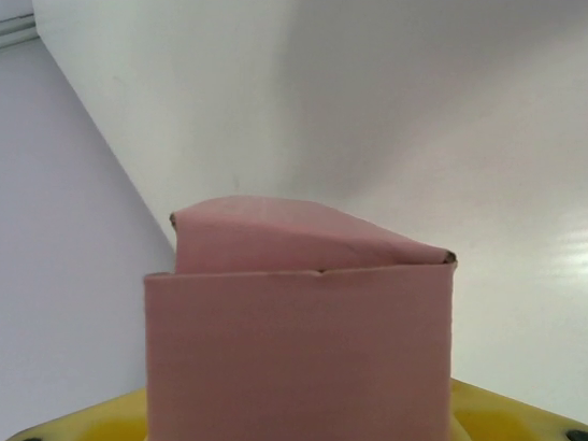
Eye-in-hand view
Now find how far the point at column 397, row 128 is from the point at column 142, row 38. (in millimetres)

about 276 mm

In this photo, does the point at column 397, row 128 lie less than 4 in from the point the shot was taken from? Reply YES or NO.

NO

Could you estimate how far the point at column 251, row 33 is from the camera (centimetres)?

about 25.3 cm

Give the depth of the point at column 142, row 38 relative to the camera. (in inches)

about 14.7 in

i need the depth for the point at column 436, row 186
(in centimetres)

about 20.5 cm

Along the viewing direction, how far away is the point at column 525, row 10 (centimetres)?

about 13.7 cm

